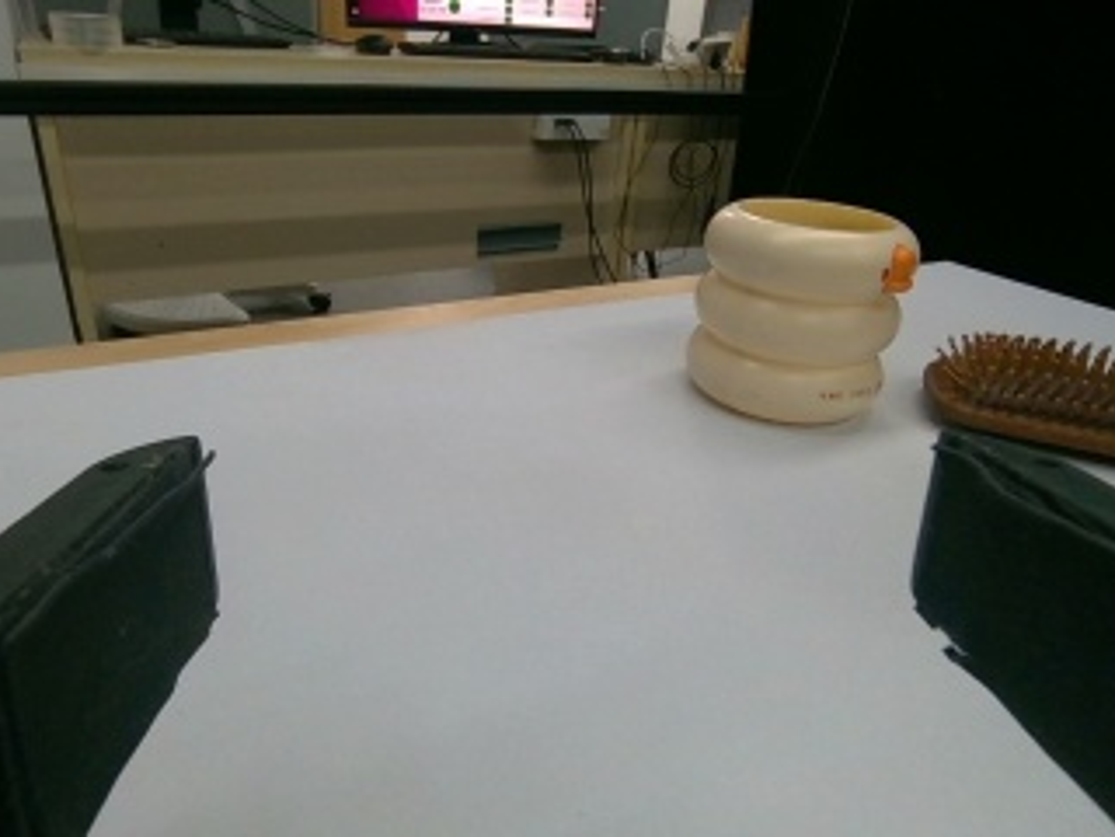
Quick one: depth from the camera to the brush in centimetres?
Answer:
37.1
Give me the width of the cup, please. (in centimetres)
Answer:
9.5
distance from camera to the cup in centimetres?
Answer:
35.9
